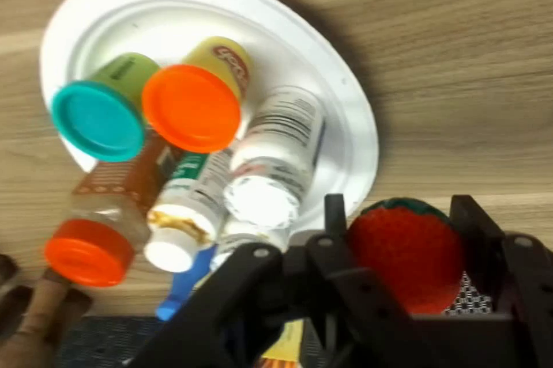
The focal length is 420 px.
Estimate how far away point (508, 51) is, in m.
0.236
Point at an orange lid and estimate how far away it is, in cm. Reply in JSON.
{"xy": [191, 103], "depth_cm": 21.7}
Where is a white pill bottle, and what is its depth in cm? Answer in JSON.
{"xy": [273, 161], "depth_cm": 22.1}
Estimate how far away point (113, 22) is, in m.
0.241
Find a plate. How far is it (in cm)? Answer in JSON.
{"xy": [147, 8], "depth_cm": 23.3}
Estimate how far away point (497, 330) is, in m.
0.092
